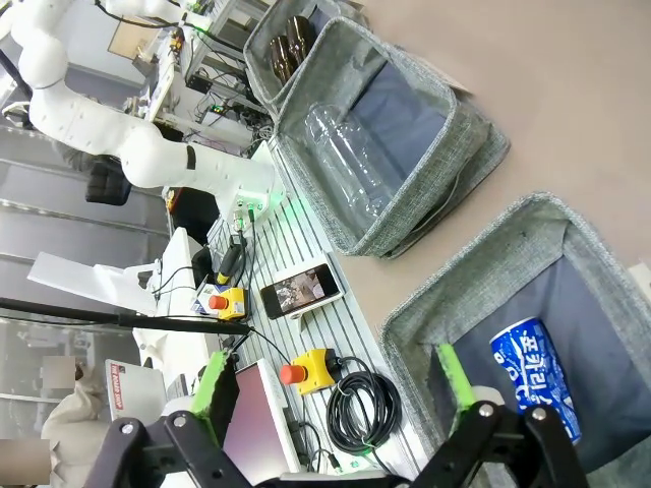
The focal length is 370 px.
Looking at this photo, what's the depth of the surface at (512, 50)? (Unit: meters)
About 0.371 m.
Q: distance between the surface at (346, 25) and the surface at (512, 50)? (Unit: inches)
They're about 8.9 in apart.
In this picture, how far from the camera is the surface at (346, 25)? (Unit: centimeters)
I'd estimate 44.3 cm.
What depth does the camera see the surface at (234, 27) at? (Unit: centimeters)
Maybe 206.0 cm.
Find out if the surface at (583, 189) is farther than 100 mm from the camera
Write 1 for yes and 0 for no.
1
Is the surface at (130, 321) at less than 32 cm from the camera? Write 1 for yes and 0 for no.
0
